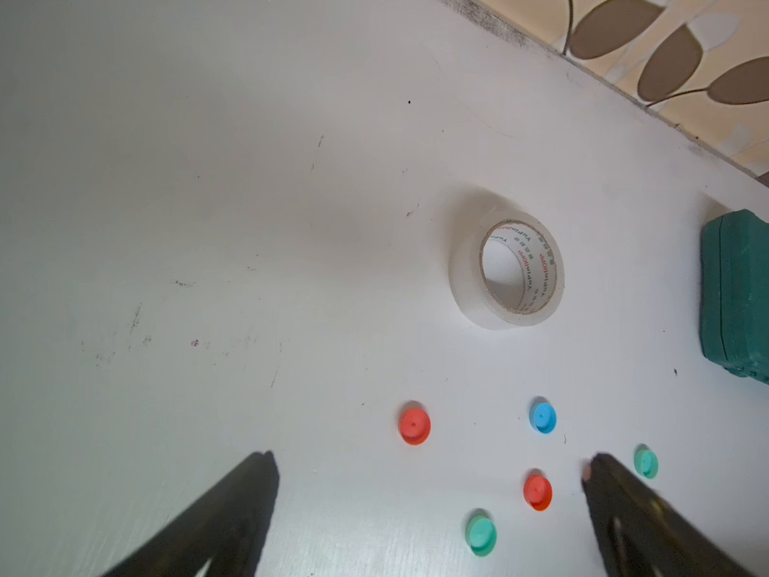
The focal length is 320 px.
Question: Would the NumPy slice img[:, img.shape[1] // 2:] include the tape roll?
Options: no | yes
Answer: yes

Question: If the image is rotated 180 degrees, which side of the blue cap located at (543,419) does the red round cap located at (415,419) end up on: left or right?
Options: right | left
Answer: right

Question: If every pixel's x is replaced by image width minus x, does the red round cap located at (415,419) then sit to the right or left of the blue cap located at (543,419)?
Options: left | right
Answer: right

